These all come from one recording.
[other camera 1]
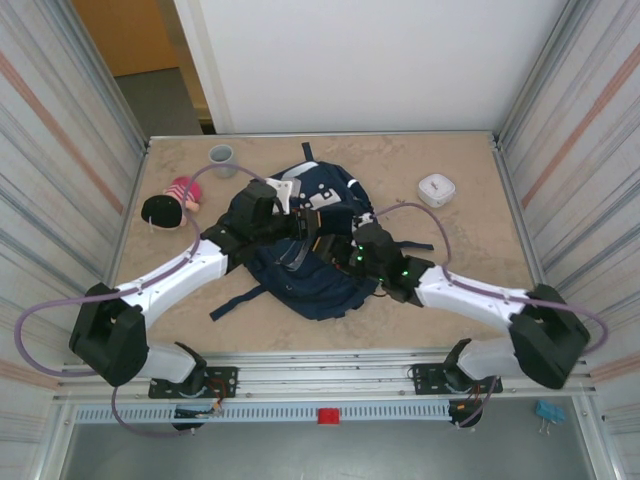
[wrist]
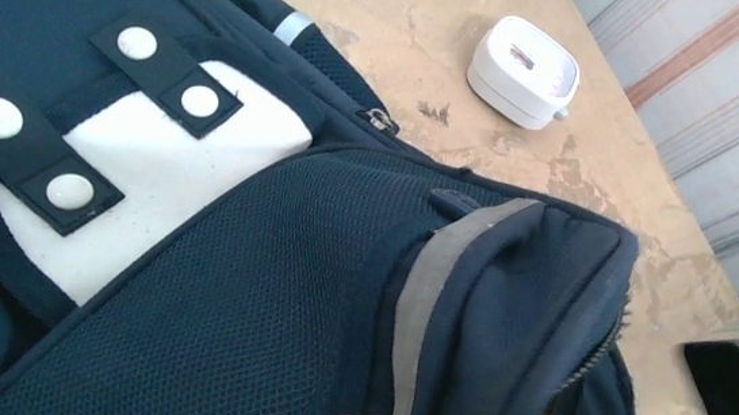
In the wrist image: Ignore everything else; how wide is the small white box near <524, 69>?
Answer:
Approx. 9.3 centimetres.
